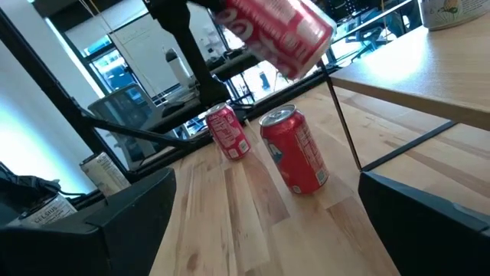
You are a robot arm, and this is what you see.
How far ahead of your fingertips is the red Coca-Cola can at column 222, row 119, counting only the way the gripper faces? Tell me briefly.
0.41 m more.
How far must the arm move sideways so the gripper is aligned with the red Coca-Cola can at column 222, row 119? Tell me briefly.
Approximately 0.07 m to the left.
